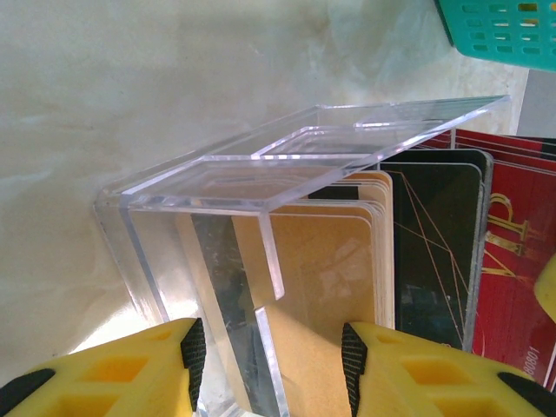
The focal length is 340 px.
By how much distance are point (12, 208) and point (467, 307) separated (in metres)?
0.12

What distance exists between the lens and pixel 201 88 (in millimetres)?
103

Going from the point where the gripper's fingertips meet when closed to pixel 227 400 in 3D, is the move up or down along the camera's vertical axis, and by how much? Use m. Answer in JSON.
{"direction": "down", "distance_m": 0.036}

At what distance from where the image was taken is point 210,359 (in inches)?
4.66

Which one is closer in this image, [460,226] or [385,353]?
[385,353]

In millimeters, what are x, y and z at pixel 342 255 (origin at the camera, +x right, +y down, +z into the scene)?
(17, 11, 83)

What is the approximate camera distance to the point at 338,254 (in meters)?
0.08

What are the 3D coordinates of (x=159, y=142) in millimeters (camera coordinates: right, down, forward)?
(-32, -20, 97)

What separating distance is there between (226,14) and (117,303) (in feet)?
0.30

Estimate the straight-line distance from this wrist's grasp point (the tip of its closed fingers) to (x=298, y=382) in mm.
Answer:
23

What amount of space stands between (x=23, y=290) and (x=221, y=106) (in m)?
0.07

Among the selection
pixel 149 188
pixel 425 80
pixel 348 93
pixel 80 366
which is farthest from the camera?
pixel 425 80

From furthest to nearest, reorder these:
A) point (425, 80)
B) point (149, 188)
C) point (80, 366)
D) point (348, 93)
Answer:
1. point (425, 80)
2. point (348, 93)
3. point (149, 188)
4. point (80, 366)

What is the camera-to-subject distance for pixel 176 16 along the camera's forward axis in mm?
93

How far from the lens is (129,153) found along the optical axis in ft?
0.30

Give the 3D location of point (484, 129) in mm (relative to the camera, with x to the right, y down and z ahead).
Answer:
(195, -76, 311)

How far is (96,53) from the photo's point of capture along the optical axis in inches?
3.21

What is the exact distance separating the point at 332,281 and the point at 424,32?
17.7cm

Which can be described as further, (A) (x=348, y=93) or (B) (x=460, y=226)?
(A) (x=348, y=93)

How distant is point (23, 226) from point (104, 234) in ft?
0.06

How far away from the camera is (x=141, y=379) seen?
60mm

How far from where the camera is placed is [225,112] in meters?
0.11

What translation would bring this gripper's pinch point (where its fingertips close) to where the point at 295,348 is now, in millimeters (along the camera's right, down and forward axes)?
(6, 6, 5)

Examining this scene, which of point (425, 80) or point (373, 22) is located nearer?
point (373, 22)

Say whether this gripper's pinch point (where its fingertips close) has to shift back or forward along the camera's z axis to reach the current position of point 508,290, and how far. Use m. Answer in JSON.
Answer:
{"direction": "forward", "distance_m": 0.020}

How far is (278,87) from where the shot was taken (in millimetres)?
125
